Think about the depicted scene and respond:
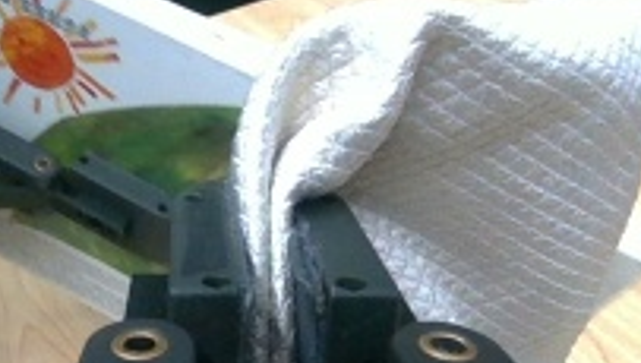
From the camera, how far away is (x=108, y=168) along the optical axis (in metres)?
0.184

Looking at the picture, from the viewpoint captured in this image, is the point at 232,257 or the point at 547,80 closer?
the point at 232,257

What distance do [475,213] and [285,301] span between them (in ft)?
0.140

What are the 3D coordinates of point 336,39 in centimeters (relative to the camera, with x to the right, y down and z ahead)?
(0.2, -1.9, 9.5)

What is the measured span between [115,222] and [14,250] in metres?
0.073

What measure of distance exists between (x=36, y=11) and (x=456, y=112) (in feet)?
0.357

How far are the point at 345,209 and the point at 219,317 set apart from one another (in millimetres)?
28

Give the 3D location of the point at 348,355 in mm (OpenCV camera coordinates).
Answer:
(3, 19, 78)

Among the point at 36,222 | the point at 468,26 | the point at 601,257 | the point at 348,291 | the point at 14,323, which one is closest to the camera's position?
the point at 348,291

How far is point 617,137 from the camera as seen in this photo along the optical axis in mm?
114

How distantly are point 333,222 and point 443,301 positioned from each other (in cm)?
4.3

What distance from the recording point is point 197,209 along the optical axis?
0.093 meters

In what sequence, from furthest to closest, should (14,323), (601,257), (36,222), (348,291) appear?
(14,323)
(36,222)
(601,257)
(348,291)

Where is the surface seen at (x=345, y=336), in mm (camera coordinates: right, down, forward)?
(3, 17, 77)

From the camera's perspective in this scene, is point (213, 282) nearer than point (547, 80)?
Yes

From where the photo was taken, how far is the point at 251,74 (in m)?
0.159

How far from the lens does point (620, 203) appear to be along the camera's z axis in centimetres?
12.4

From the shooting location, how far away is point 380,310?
0.077 m

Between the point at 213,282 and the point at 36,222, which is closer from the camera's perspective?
the point at 213,282

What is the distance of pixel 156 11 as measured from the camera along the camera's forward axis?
0.159 meters

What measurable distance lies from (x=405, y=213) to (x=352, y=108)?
0.026 meters

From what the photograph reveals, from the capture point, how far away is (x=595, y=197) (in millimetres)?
120

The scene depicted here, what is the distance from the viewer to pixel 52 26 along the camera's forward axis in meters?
0.161
